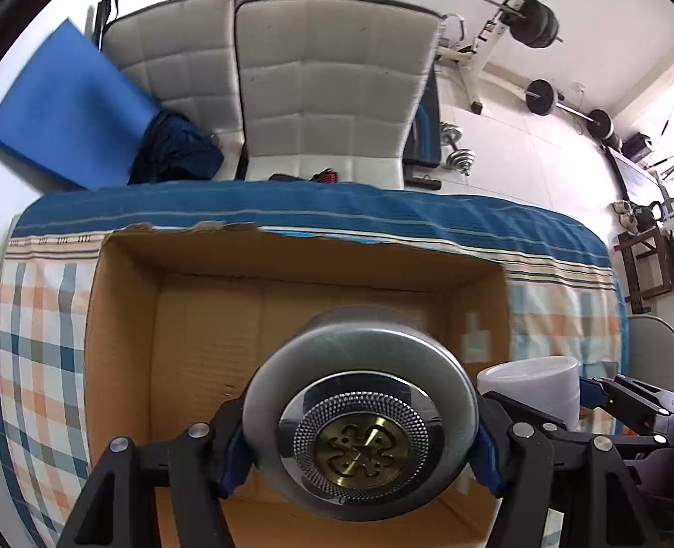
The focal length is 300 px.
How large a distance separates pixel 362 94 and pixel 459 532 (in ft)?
2.27

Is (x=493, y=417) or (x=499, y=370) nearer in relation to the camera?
(x=493, y=417)

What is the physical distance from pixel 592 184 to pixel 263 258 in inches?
80.64

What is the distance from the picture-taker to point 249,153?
0.67m

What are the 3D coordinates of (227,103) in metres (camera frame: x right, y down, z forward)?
(-0.279, -0.422, 0.609)

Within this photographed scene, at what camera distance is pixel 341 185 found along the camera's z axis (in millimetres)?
330

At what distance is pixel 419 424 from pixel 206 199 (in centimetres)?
31.5

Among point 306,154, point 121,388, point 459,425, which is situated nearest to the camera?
point 459,425

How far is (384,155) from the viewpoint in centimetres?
68.9

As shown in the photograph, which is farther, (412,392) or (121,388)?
(121,388)

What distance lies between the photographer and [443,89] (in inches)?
52.64

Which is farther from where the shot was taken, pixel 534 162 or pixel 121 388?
pixel 534 162

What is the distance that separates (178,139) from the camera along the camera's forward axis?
592mm

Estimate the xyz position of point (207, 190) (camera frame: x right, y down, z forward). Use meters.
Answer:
(-0.152, -0.097, 0.312)

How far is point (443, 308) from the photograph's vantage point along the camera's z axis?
0.968 ft

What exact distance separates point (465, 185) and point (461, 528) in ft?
4.02

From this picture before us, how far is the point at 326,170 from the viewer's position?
66.8 cm

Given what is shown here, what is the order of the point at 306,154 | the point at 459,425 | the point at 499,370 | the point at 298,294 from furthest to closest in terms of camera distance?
1. the point at 306,154
2. the point at 298,294
3. the point at 499,370
4. the point at 459,425

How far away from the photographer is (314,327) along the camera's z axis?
0.08 meters

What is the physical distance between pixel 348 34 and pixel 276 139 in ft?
1.00

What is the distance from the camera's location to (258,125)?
592 millimetres

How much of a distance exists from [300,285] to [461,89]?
1.70m

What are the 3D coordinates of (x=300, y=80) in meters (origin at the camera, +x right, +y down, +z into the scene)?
(-0.079, -0.384, 0.493)
